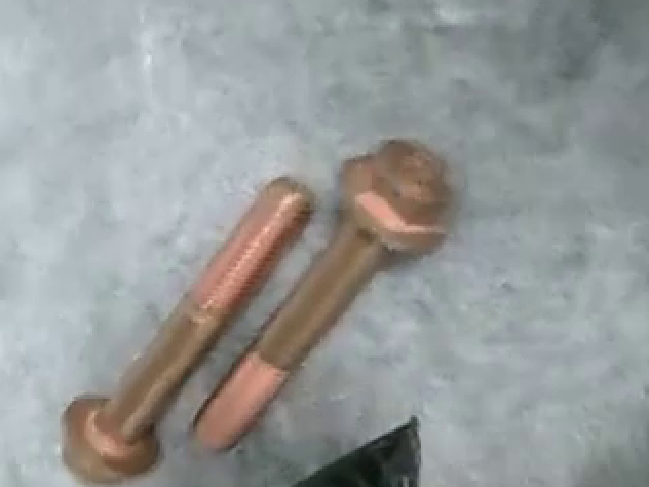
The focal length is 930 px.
Prompt: Checking: how far is the spot at (x=389, y=85) from my camera right now? No need to be exact.
Response: 16 centimeters.

Prompt: Where along the depth axis is the spot at (x=13, y=422), counting from the camera? No need to be exact.
Response: 21 centimeters.

Prompt: Is the spot at (x=157, y=171) nearer than 8 centimeters to the camera or not? (yes/no)
Response: No.

Prompt: Am I right that the spot at (x=44, y=216) is closer to the camera than the spot at (x=631, y=70), or not? (yes/no)
Response: No.

Prompt: The spot at (x=631, y=70) to the spot at (x=44, y=216), how far? No need to be exact.
Response: 12 centimeters.

Prompt: Depth to the spot at (x=3, y=426), please. No need to be exact.
Response: 22 centimeters.

Prompt: How far away from the viewer does the spot at (x=93, y=255) sit? No need to be exact.
Response: 19 centimeters.

Prompt: If you measured straight from the spot at (x=157, y=171) to the spot at (x=3, y=426) with a ruler, what would you get? No need to be exact.
Response: 8 centimeters.

